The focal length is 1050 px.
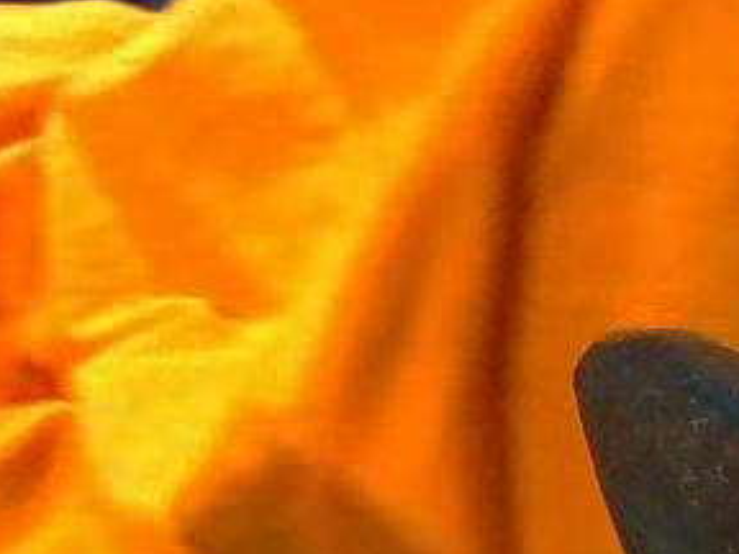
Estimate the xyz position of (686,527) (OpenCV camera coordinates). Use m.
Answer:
(0.025, 0.020, 0.090)

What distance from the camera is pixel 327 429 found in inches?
5.55

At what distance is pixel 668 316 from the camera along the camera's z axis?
0.135m

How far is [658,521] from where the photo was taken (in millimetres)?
95

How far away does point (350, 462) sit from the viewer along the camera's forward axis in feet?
0.460

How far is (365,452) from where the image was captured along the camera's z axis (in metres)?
0.140

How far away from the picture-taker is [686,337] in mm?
104

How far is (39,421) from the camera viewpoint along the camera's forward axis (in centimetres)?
15.8

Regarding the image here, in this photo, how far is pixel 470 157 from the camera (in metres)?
0.142

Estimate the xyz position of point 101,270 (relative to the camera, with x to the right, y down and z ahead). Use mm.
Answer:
(-46, -1, 176)

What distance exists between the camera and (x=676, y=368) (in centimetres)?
9.8
